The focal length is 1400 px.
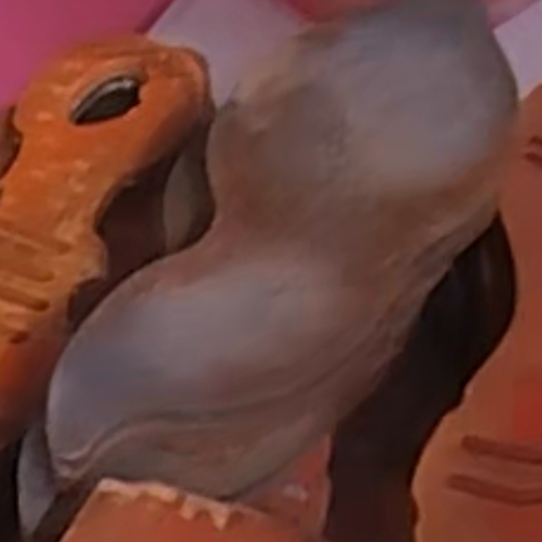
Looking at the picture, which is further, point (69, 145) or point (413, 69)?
point (69, 145)

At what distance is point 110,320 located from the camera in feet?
1.516

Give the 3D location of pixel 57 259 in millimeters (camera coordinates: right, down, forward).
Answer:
(-94, -5, 612)

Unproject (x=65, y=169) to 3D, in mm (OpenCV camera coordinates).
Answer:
(-97, -48, 657)

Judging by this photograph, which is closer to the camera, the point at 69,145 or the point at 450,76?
the point at 450,76

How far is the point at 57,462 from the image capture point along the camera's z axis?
428 mm

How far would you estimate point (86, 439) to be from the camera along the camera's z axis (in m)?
0.428

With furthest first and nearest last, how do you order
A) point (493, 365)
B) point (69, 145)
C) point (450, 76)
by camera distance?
1. point (69, 145)
2. point (450, 76)
3. point (493, 365)

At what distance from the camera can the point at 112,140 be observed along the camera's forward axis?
67.1cm

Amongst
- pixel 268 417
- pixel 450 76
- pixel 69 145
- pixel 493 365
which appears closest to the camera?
pixel 268 417

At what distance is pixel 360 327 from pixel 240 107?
11.3 cm

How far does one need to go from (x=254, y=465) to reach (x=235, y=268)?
68mm

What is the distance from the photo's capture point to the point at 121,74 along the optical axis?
71.2cm

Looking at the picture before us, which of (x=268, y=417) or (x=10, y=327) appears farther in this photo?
(x=10, y=327)

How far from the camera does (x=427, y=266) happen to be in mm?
515

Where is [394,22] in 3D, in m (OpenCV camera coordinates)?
(0.053, -0.107, 0.610)

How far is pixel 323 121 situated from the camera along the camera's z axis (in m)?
0.549

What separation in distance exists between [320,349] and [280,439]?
0.111 feet

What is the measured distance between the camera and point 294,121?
0.546 m

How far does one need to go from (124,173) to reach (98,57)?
0.081 meters

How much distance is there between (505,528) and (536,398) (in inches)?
2.69

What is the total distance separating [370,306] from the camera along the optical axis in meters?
0.485

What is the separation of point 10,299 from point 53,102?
0.446ft
